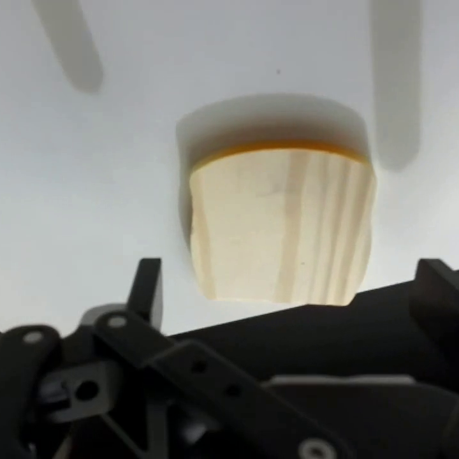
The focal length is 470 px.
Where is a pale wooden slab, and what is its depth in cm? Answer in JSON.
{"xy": [280, 196], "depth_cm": 16.3}
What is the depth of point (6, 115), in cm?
15.7
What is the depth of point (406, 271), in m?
0.181
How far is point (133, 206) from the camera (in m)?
0.175
